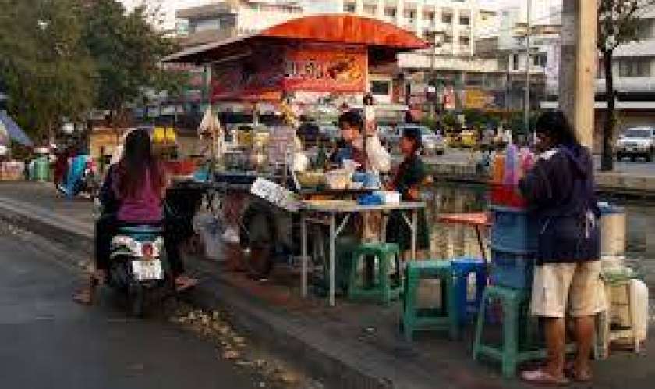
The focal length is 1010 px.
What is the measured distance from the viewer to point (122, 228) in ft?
29.9

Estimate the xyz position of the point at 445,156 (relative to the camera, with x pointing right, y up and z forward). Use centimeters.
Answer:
(631, 202, 5372)

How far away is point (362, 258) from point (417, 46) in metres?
2.44

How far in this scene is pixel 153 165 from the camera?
365 inches

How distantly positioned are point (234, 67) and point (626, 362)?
243 inches

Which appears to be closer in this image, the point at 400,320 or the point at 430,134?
the point at 400,320

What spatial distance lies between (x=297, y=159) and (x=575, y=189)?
387 centimetres

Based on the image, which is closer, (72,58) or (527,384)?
(527,384)

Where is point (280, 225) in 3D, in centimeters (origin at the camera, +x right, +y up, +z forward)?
(-47, -30, 991)

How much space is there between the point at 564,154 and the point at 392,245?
306 centimetres

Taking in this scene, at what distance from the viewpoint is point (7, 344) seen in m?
7.82

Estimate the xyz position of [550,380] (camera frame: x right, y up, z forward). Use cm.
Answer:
(134, -112, 605)

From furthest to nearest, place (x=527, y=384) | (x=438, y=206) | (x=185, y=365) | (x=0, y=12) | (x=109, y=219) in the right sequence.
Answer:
1. (x=0, y=12)
2. (x=438, y=206)
3. (x=109, y=219)
4. (x=185, y=365)
5. (x=527, y=384)

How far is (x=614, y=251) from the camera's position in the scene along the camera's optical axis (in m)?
7.00

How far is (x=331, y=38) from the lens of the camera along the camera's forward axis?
9867 mm

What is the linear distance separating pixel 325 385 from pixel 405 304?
0.93m

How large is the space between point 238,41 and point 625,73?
238 feet

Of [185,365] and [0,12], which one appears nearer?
[185,365]

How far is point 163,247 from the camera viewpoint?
9203 millimetres

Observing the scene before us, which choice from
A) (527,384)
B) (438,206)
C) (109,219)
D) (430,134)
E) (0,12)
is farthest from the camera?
(430,134)

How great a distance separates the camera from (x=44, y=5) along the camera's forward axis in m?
31.3

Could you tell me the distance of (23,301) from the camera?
9.72m

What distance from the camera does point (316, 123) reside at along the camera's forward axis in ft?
35.4
